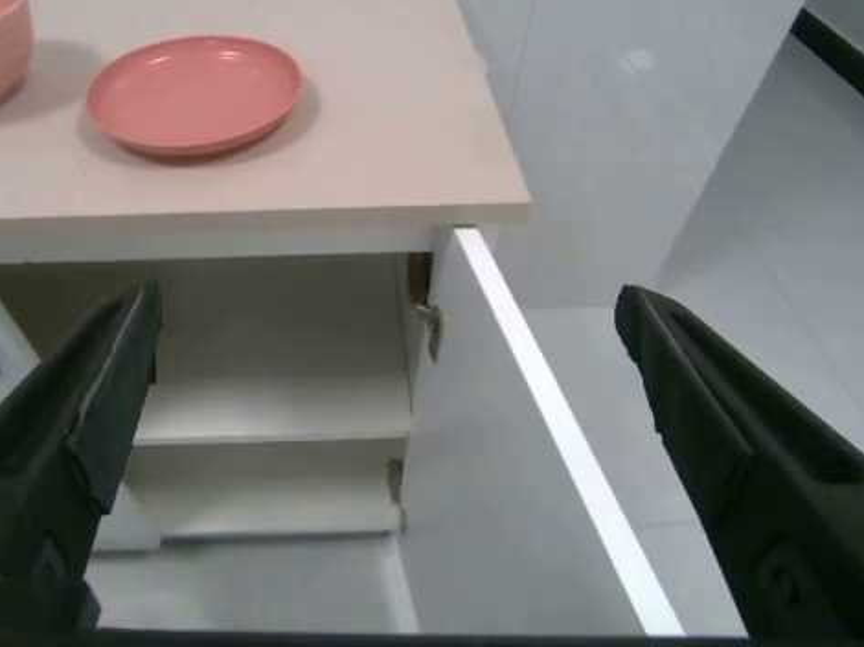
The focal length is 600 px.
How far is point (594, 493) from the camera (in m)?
0.308
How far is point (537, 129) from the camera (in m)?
1.065
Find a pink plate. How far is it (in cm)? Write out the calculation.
Pixel: (190, 96)
Edge pixels: (87, 96), (300, 96)
Span in pixels = 300 - 87 = 213 px
Actual span: about 16.8 cm
Depth = focal length * actual span / span in pixels = 600 * 16.8 / 213 = 47.3 cm
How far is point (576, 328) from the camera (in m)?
1.278
